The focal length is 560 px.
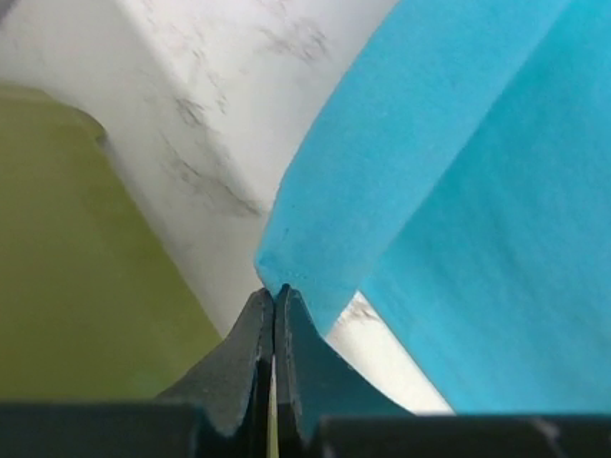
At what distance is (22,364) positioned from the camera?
0.529 ft

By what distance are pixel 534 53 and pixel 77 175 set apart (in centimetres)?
19.1

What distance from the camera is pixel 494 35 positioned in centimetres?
20.4

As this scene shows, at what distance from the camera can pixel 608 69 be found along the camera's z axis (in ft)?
0.68

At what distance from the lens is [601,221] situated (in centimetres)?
21.7

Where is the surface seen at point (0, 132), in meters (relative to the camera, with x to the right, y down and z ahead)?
(-0.120, -0.038, 0.216)

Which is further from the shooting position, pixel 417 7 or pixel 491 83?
pixel 491 83

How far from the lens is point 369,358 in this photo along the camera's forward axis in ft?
0.86

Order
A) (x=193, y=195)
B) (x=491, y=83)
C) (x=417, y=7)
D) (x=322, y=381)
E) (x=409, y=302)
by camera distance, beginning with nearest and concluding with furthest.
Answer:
(x=322, y=381)
(x=417, y=7)
(x=491, y=83)
(x=409, y=302)
(x=193, y=195)

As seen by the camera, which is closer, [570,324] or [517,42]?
[517,42]

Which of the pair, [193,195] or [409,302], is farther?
[193,195]

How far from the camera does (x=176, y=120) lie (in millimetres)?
279

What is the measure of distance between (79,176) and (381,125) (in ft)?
0.43

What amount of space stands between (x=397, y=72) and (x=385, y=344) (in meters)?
0.12

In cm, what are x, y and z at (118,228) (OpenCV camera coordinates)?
(-8.3, 0.0, 24.5)

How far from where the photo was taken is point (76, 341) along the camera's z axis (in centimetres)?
18.5

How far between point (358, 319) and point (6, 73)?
241 mm

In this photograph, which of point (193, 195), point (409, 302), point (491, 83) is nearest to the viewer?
point (491, 83)

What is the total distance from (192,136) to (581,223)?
0.18 m

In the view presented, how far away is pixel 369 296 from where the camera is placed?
0.25 metres

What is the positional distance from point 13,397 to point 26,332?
2.3cm

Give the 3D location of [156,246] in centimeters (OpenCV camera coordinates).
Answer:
(-7.1, 0.9, 26.6)

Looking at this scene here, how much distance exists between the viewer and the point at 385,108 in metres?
0.21
